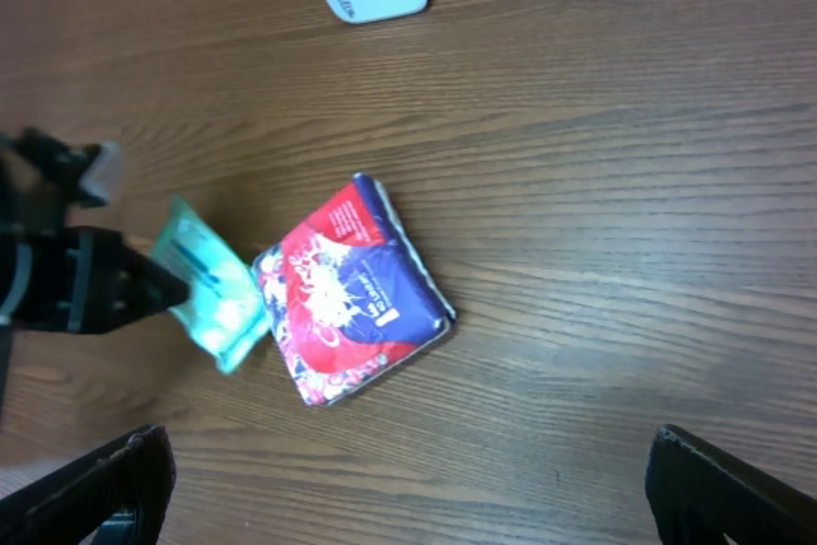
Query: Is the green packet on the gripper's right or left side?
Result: Left.
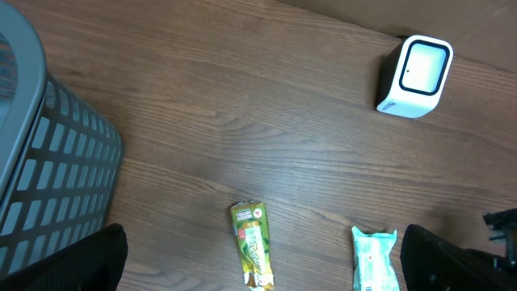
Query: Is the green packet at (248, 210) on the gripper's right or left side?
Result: Left.
